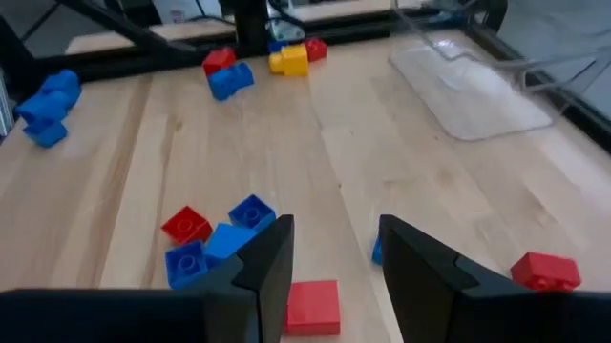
Need depth of point column 365, row 158 from the camera.
35.5 centimeters
Which is at less depth: point column 307, row 288 or point column 237, row 128?
Point column 307, row 288
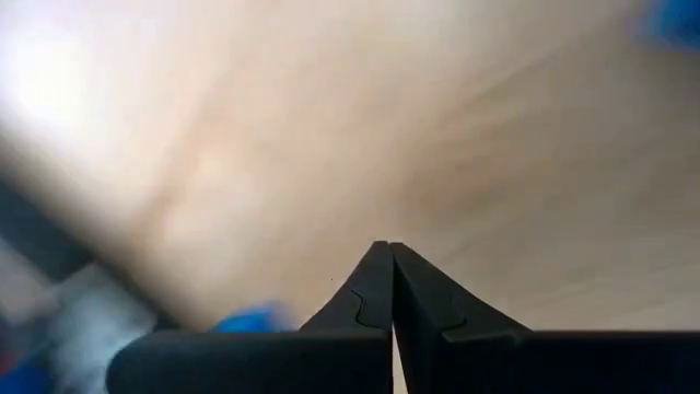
Need depth of point column 477, row 219 from the camera.
10.9 centimeters
Which is at less depth: point column 225, row 142 or point column 548, row 199?
Point column 548, row 199
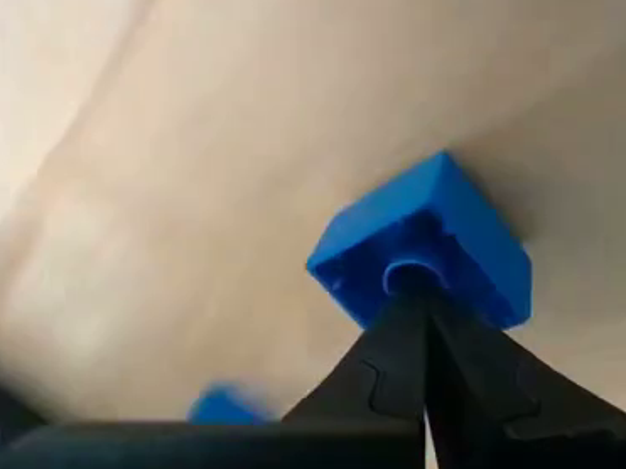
Need depth of point column 591, row 311 from the camera.
11.6 centimeters
Which is at less depth: point column 172, row 184 or point column 404, row 0?
Point column 404, row 0
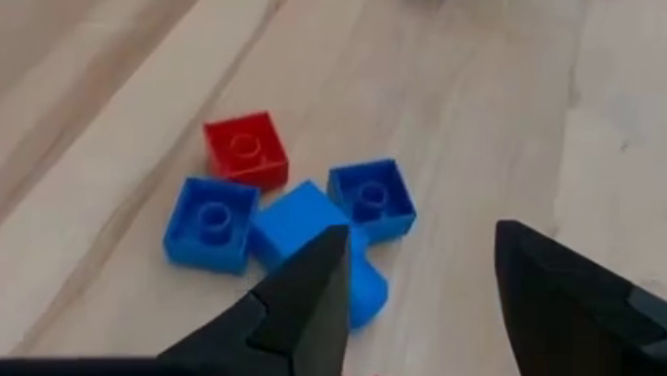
Need depth of point column 363, row 122 from the camera.
28.6 centimeters
